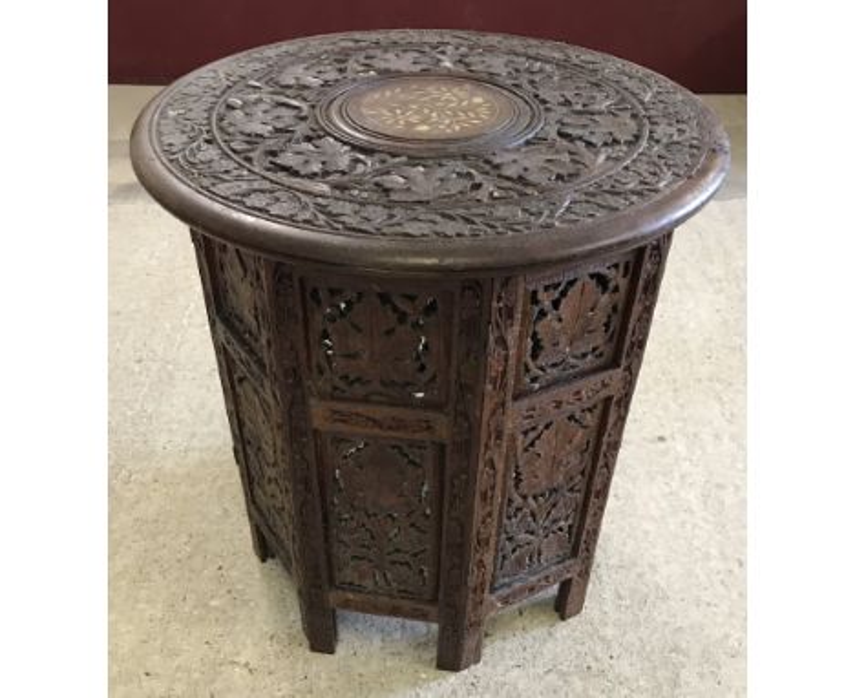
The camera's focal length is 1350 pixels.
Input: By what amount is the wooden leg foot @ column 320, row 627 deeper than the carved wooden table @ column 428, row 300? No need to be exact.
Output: 26 cm
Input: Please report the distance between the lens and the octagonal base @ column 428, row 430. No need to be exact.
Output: 120 cm
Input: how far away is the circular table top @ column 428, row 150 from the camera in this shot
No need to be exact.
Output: 121 cm
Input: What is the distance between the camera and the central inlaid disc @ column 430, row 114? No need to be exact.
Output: 128 cm
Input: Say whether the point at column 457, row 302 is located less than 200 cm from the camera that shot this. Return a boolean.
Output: true
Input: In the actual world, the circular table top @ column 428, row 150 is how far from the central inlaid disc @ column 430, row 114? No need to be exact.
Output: 8 cm
